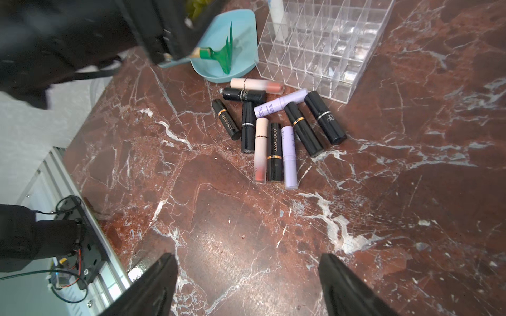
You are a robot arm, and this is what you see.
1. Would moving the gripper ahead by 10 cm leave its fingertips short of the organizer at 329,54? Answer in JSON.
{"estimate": true}
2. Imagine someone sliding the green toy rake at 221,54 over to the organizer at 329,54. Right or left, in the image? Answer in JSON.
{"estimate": "right"}
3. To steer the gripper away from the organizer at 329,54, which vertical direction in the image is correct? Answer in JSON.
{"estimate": "down"}
